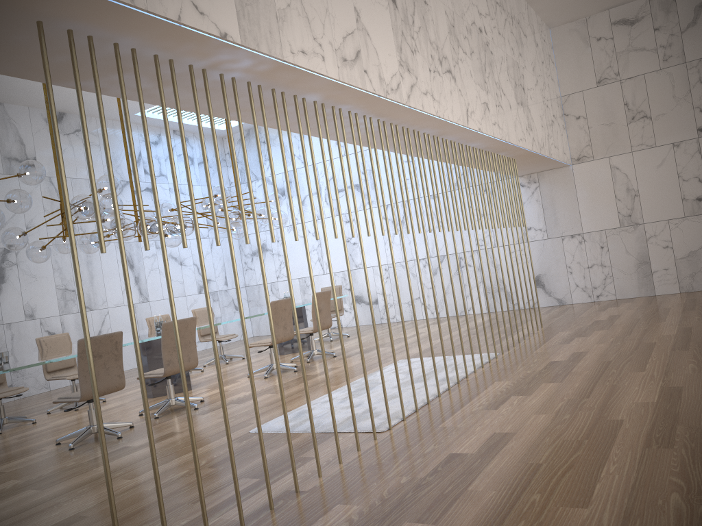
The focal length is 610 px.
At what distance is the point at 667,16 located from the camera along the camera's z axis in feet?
32.9

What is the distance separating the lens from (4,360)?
6.31 meters

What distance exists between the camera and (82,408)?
7910mm

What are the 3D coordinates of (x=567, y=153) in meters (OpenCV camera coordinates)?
(3.82, -1.93, 10.73)

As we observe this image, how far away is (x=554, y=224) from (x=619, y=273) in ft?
4.63

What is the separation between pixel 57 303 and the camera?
10.7 metres

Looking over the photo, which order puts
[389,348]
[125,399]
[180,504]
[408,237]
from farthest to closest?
[408,237]
[389,348]
[125,399]
[180,504]

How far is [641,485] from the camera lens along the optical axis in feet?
9.49

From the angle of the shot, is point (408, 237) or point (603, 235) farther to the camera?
point (408, 237)

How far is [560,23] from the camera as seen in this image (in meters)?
10.8

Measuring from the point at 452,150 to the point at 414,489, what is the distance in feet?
13.6

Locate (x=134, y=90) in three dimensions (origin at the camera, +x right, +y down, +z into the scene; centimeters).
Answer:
(-130, -104, 365)

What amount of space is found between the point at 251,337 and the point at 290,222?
10.0ft

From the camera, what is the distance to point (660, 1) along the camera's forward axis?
1008 centimetres

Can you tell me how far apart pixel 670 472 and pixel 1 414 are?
7.22 metres

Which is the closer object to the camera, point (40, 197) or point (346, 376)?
point (346, 376)

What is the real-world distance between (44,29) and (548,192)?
9.85 metres

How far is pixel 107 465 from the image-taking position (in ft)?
8.20

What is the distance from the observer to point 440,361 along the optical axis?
7.07 m

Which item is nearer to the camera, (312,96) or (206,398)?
(312,96)

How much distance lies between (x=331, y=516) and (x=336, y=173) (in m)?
10.9

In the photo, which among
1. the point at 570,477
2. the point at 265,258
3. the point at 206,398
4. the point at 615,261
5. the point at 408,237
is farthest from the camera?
the point at 265,258

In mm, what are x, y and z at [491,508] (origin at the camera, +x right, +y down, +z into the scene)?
(671, 1170, 2894)
